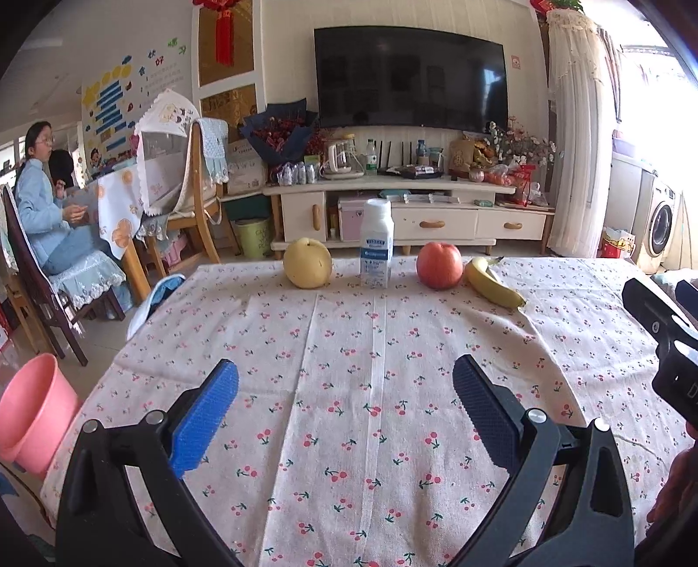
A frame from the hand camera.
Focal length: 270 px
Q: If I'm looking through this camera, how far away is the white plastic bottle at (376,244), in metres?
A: Maybe 0.391 metres.
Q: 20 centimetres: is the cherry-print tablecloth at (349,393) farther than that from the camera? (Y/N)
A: Y
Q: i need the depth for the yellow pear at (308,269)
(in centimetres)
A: Approximately 41.0 centimetres.
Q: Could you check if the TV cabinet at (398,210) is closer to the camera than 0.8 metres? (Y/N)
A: N
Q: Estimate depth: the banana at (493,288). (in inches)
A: It's roughly 14.3 inches from the lens.
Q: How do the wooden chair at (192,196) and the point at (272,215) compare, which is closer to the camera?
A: The wooden chair at (192,196) is nearer.
